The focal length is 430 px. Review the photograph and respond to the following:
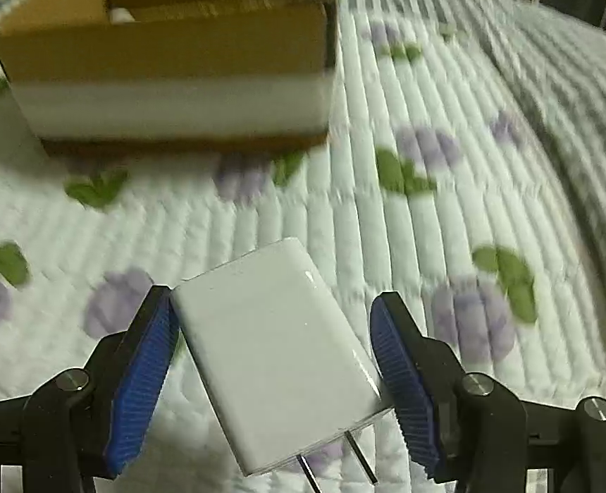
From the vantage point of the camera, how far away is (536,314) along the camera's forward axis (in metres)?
0.20

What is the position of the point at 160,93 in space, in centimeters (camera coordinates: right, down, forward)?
(-8.4, -8.9, 23.6)

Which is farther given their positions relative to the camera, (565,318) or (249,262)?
(565,318)

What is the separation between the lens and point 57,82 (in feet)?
0.73

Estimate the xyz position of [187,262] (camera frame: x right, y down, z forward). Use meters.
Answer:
(-0.066, 0.010, 0.242)

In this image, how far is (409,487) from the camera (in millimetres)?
161

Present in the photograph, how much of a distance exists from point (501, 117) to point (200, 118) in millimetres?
221

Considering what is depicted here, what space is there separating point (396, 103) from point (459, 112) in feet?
0.16

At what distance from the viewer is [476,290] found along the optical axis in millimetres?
214

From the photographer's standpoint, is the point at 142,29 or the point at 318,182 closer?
the point at 142,29

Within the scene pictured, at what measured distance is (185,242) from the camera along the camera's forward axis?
250mm

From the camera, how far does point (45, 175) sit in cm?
26.9

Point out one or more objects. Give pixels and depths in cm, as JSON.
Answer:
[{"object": "oblong white plastic plug adapter", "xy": [283, 349], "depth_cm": 10.0}]

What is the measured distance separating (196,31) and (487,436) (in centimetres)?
21.8

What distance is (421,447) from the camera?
0.256ft

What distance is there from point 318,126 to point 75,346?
0.638 ft

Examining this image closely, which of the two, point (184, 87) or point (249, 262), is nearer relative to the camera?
point (249, 262)

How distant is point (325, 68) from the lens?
23.1 cm
